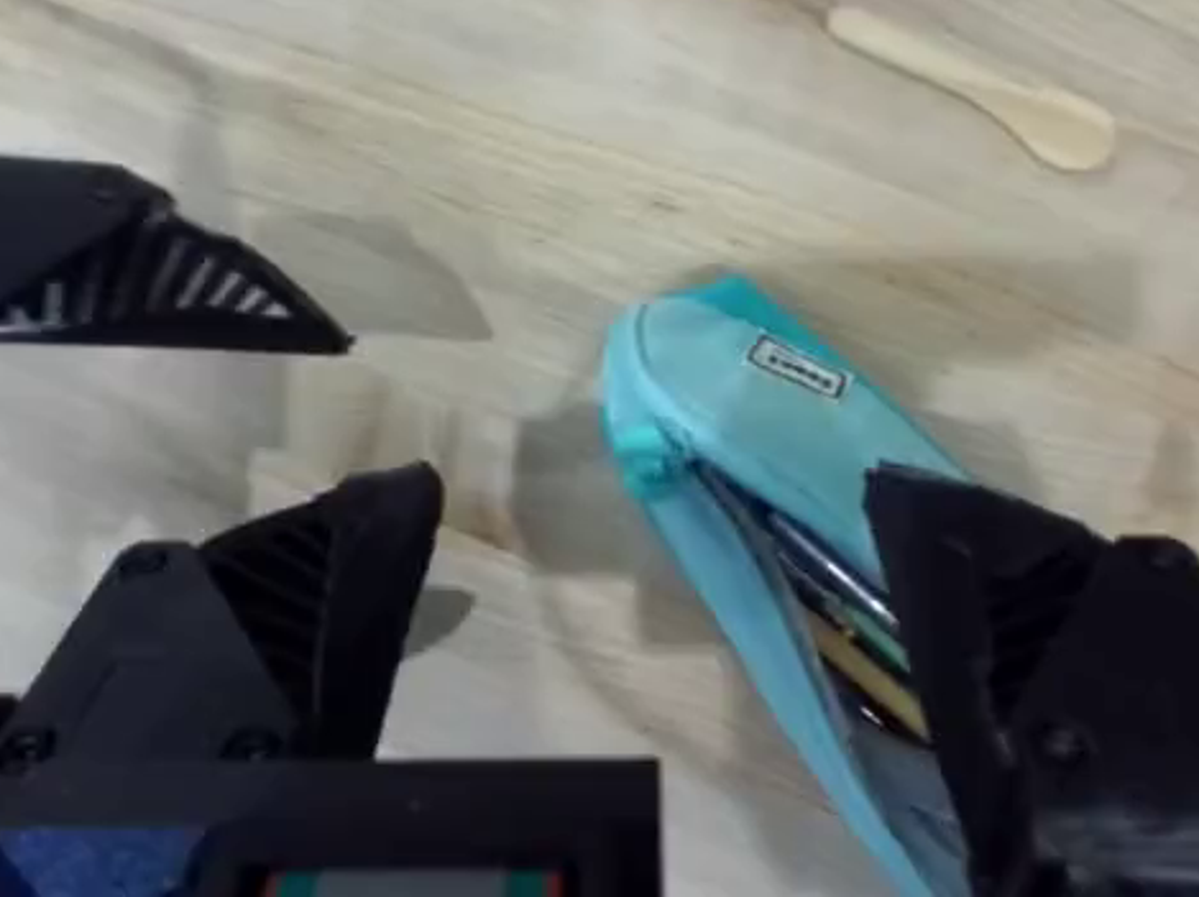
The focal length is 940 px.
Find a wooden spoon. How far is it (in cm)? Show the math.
Pixel: (967, 93)
Edge pixels: (827, 31), (1112, 150)
Apparent size = sqrt((1112 - 827)^2 + (150 - 31)^2) = 309 px
Physical size: about 10.9 cm
Distance = focal length * physical size / apparent size = 940 * 10.9 / 309 = 33.2 cm
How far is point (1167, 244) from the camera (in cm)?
33.3
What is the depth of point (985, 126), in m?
0.34
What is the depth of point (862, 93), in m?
0.34
